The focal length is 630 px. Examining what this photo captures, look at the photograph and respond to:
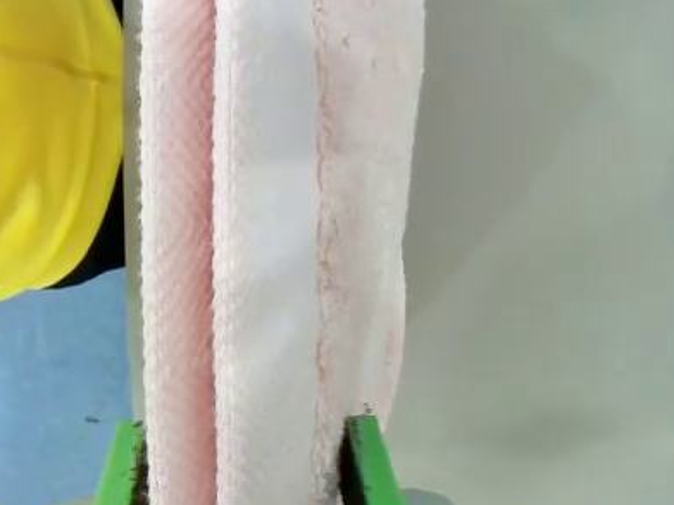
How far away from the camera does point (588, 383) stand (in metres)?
0.465

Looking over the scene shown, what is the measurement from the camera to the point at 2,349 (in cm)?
167.5

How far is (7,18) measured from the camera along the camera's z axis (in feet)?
1.341

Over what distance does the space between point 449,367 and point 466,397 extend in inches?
1.11

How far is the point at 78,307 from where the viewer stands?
159.0 cm

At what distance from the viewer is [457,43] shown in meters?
0.463

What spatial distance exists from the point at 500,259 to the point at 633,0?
233mm

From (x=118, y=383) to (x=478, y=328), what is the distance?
1.335 meters

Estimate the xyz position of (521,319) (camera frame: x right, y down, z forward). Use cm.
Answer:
(14.5, 5.1, 47.3)

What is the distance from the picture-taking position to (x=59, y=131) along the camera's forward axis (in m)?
0.487

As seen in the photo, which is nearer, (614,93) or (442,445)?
(614,93)

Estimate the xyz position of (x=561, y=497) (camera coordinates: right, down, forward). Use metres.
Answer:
(0.194, 0.201, 0.477)

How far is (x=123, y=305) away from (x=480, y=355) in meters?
1.261

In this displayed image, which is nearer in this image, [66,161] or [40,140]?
[40,140]

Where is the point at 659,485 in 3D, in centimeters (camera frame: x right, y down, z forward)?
(27.8, 18.9, 45.7)

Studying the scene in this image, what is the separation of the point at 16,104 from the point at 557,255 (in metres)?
0.432

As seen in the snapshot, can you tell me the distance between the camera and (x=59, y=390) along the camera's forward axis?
1635 mm

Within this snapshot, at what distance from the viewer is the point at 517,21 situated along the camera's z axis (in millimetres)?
451

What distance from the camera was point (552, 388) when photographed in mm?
472

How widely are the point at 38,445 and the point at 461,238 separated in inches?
65.69

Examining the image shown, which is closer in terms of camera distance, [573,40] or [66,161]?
[573,40]
